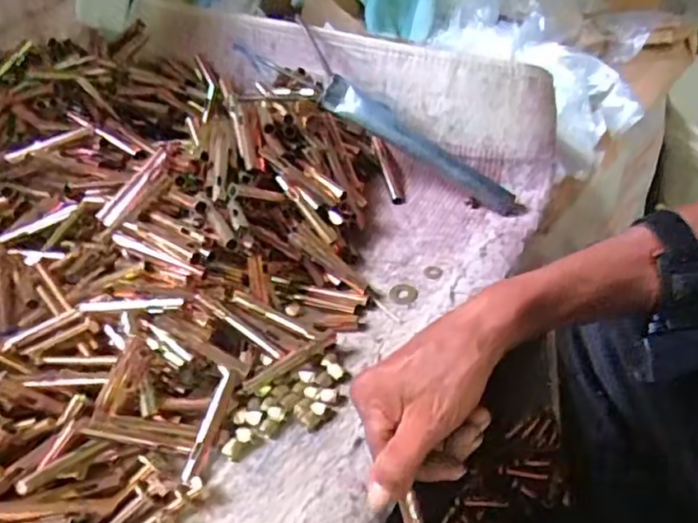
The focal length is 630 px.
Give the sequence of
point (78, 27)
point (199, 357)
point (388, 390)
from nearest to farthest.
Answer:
point (388, 390) < point (199, 357) < point (78, 27)

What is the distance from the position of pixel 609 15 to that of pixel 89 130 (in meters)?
0.785

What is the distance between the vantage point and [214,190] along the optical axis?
1.903ft

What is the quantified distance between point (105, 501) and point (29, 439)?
0.240ft

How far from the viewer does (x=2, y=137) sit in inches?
27.41

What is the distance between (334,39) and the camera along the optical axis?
686 millimetres

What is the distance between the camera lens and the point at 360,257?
24.51 inches

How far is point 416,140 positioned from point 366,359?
24.0 cm

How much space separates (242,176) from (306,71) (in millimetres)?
184

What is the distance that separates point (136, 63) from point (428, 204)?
1.347 feet

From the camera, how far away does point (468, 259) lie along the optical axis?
592 mm

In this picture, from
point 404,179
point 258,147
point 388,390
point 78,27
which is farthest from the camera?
point 78,27

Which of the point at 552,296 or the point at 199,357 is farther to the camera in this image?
the point at 199,357

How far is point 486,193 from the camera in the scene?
640 mm

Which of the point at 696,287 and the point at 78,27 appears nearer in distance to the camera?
the point at 696,287

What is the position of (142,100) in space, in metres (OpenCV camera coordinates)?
(-0.232, -0.182, 0.751)

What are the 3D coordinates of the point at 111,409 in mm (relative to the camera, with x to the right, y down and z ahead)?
(-174, 111, 479)

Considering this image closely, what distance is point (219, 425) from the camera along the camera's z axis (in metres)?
0.480

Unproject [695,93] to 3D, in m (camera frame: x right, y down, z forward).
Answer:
(0.637, -0.308, 1.120)

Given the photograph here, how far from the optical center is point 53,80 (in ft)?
2.361

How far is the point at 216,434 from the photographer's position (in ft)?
1.561

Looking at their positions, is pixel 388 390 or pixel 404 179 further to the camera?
pixel 404 179

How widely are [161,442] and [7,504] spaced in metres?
0.100
